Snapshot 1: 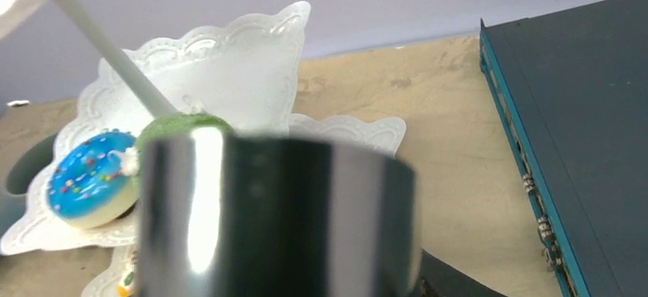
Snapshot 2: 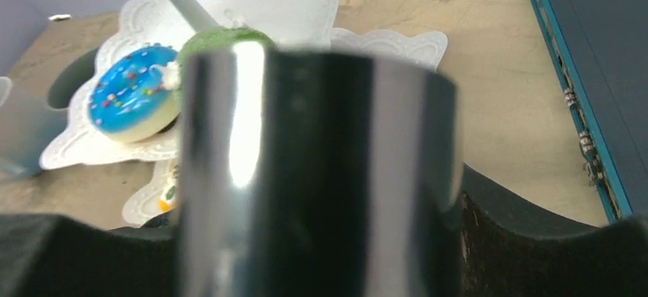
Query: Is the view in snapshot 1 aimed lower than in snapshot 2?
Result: No.
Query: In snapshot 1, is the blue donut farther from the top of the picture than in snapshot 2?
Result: Yes.
